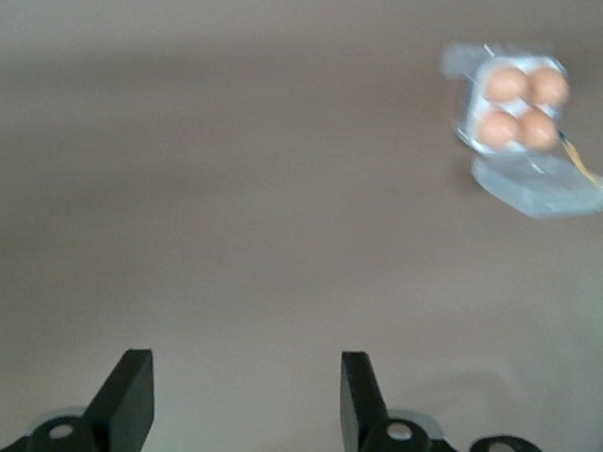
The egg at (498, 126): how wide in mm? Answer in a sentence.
In reality, the egg at (498, 126) is 42 mm wide.
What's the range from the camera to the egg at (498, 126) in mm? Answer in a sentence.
The egg at (498, 126) sits 565 mm from the camera.
